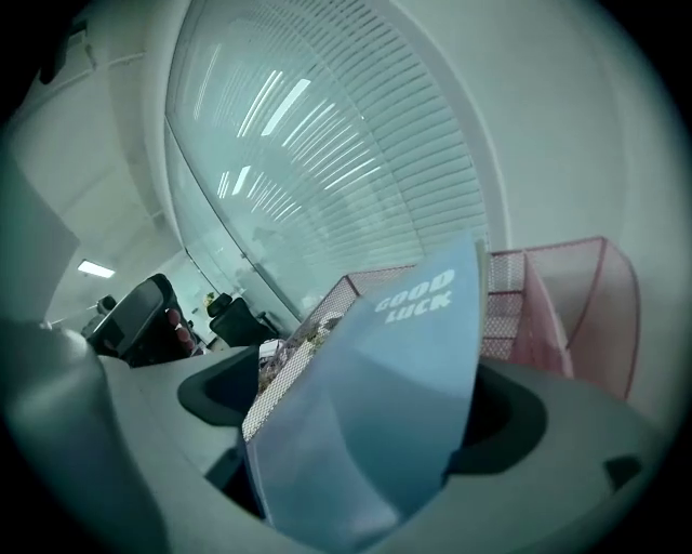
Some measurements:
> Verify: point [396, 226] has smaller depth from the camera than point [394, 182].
No
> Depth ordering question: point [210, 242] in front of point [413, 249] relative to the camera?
No
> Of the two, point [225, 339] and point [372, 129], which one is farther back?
Point [225, 339]
